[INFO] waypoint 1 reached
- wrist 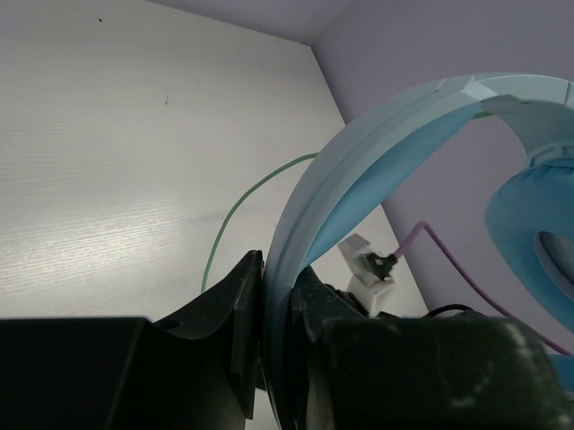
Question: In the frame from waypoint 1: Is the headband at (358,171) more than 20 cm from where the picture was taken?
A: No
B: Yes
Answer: A: No

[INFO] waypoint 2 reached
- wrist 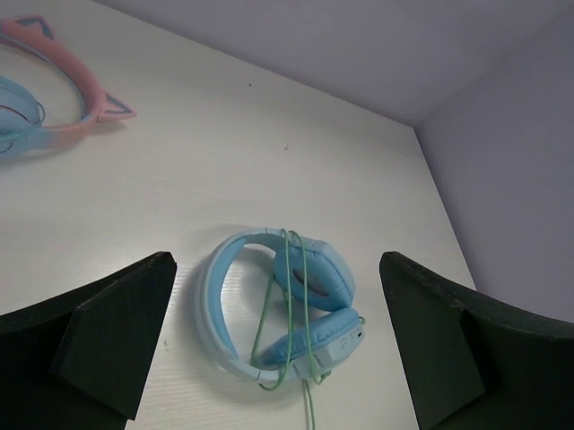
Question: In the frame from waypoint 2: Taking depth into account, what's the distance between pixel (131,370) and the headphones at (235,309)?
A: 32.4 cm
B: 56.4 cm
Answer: A: 32.4 cm

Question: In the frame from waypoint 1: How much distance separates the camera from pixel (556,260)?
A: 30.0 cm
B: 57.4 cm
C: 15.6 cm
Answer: C: 15.6 cm

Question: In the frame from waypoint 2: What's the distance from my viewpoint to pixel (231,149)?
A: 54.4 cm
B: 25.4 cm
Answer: A: 54.4 cm

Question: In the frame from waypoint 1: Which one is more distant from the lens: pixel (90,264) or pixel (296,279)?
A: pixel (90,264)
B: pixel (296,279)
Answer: A: pixel (90,264)

